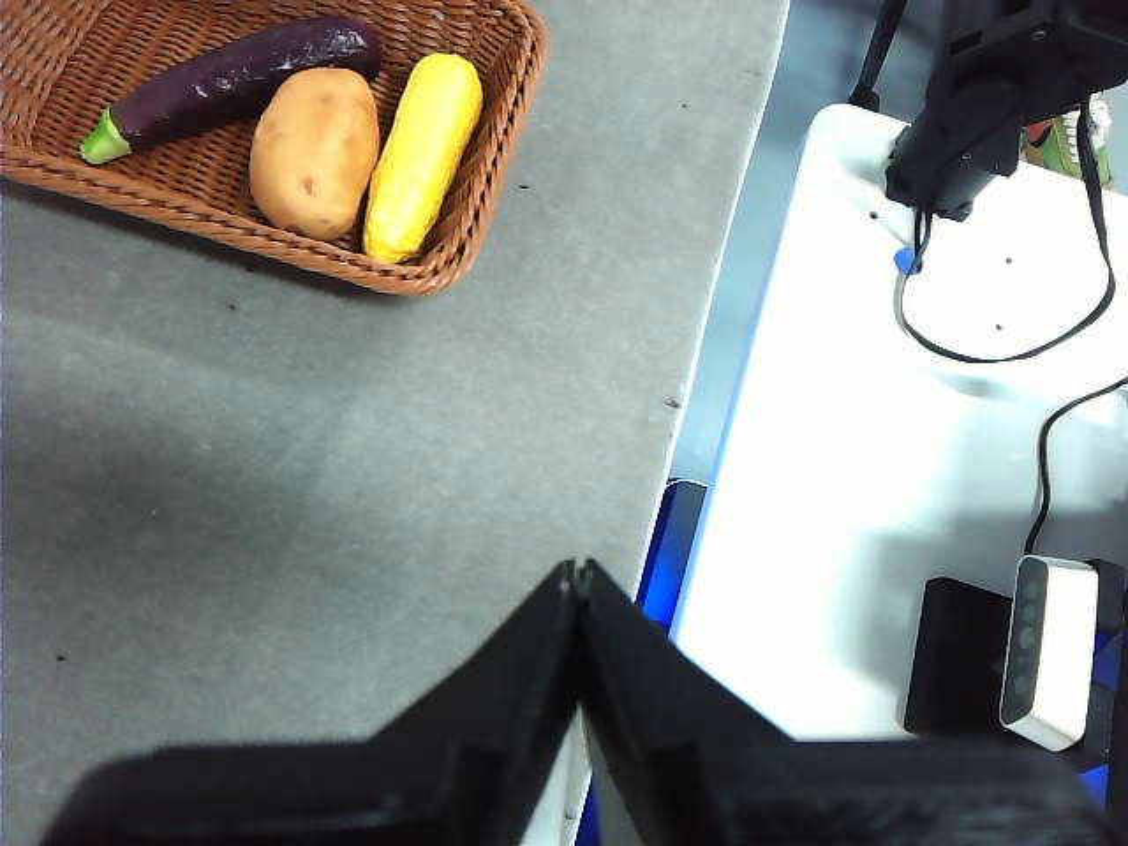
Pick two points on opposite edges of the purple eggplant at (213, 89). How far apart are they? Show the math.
True size ≈ 16.2 cm
Edge pixels: (88, 134), (376, 33)
Apparent size = √((376 − 88)² + (134 − 33)²) = 305 px
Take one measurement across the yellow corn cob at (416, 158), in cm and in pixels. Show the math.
True size ≈ 3.8 cm
Edge pixels: (385, 146), (456, 173)
Apparent size = √((456 − 385)² + (173 − 146)²) = 76 px
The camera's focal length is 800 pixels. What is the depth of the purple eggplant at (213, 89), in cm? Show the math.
Distance = focal length × true size / apparent size = 800 × 16.2 / 305 = 42.5 cm
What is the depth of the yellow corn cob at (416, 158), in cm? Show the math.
Distance = focal length × true size / apparent size = 800 × 3.8 / 76 = 40.0 cm
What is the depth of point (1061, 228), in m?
0.558
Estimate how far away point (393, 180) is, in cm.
41.3
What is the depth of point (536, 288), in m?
0.468
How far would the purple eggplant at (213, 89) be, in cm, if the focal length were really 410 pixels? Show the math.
Distance = focal length × true size / apparent size = 410 × 16.2 / 305 = 21.8 cm
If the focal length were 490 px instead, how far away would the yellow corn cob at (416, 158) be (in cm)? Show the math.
Distance = focal length × true size / apparent size = 490 × 3.8 / 76 = 24.5 cm
